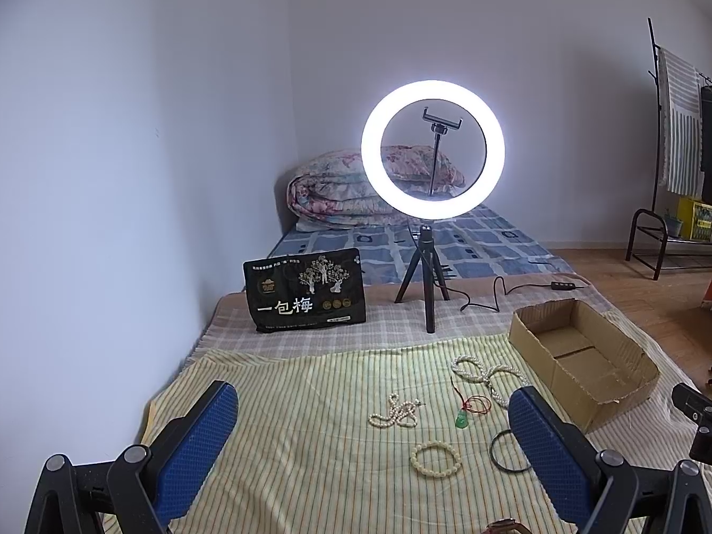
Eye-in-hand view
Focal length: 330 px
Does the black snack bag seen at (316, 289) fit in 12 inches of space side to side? Yes.
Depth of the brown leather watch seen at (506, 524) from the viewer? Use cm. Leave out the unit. 25.2
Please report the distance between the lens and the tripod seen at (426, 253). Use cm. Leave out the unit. 63.2
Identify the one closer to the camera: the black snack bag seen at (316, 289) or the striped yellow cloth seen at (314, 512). striped yellow cloth
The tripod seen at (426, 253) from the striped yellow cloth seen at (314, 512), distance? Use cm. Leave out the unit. 49.2
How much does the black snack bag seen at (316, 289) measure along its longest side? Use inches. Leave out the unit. 9.1
